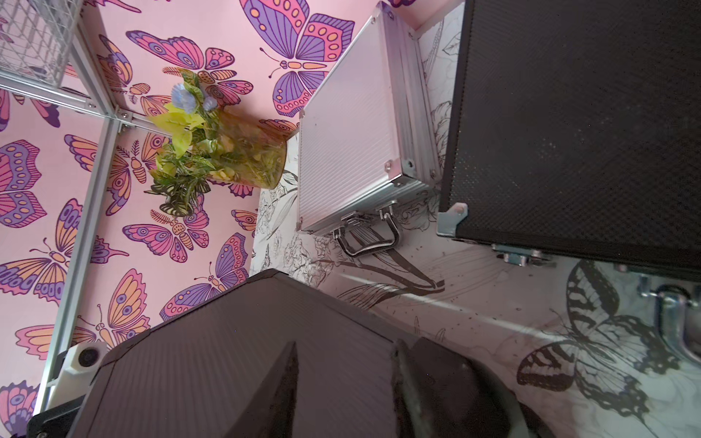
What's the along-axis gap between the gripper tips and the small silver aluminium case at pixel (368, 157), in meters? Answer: 0.187m
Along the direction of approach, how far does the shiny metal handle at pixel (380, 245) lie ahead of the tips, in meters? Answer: 0.190m
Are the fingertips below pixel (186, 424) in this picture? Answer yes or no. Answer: no
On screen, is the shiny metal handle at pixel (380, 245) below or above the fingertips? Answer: above
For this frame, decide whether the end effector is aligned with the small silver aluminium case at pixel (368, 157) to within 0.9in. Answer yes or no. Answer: no
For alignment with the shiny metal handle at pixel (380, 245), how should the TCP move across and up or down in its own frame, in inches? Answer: right: 1.7in, then down: 3.0in
